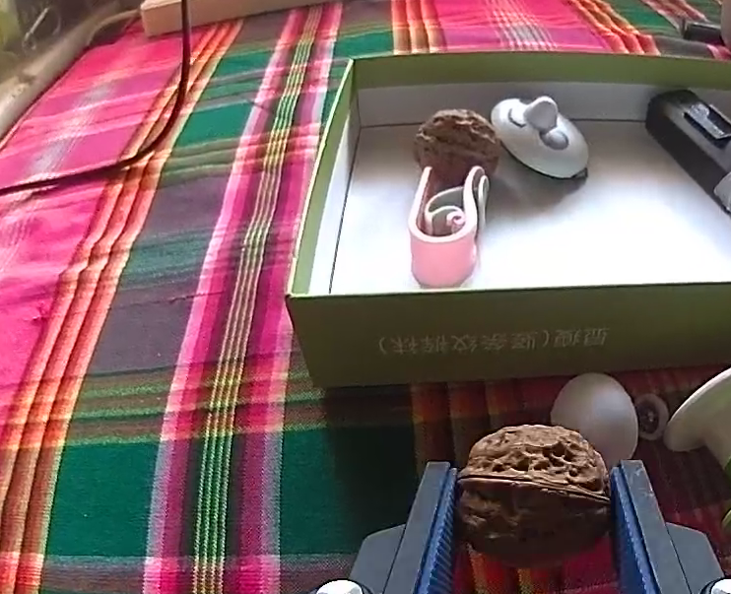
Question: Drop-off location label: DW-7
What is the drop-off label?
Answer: It's DW-7.

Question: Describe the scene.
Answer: A gripper holds a walnut above a colorful plaid cloth. Behind it is an open green box with a white interior, holding another walnut, a pink curled item, a white rounded object and a black object. A white ball-like object sits on the cloth outside the box.

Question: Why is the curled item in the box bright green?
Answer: The curled item in the box is actually pink, not green.

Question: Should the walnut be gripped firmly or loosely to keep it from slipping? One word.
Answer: Firmly

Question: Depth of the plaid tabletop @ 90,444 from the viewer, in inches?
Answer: 6.8

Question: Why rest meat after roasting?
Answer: Resting lets the juices settle back through the meat, so it stays moister when sliced.

